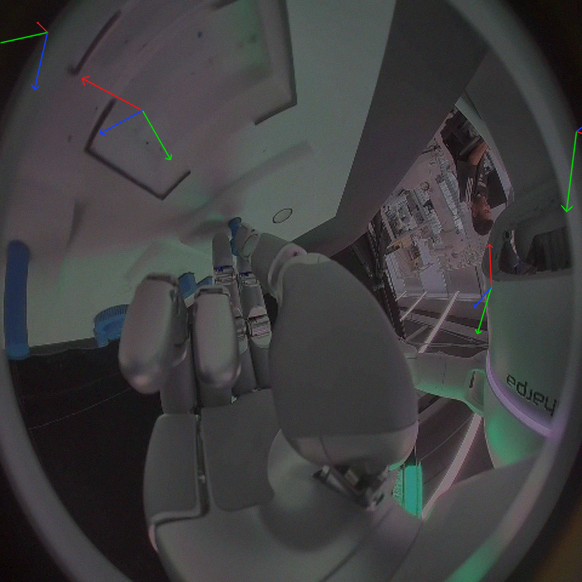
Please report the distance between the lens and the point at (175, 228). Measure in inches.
3.9 inches.
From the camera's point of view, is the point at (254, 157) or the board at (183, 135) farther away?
The point at (254, 157).
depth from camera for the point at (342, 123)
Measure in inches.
3.3 inches.
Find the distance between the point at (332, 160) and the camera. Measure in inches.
4.6 inches.
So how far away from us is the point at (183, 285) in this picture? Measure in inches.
6.0 inches.
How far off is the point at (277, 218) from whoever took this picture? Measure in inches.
6.3 inches.
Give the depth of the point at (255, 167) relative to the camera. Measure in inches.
3.5 inches.
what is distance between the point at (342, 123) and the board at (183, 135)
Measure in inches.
3.8 inches.
